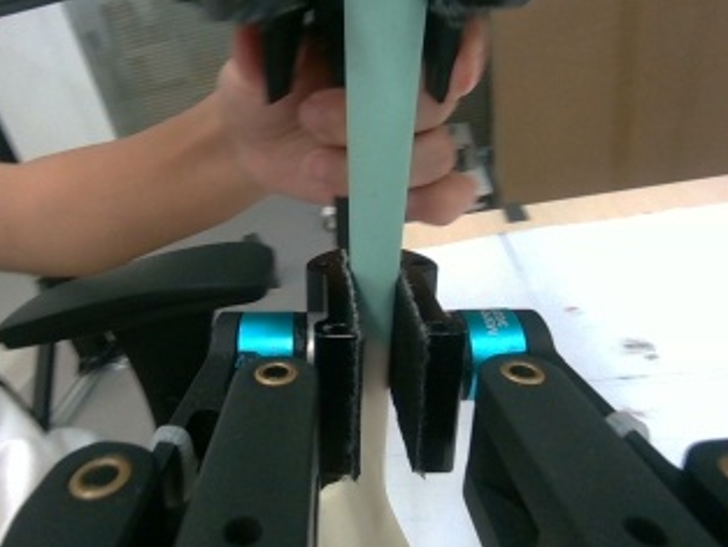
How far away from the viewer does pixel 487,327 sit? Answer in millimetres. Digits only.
87

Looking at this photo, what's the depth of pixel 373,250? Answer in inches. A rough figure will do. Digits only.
4

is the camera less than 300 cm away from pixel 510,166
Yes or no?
yes

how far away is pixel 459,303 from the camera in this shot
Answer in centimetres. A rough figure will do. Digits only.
40

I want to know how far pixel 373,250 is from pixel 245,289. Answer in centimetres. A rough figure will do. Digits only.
32

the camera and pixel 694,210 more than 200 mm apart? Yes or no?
yes

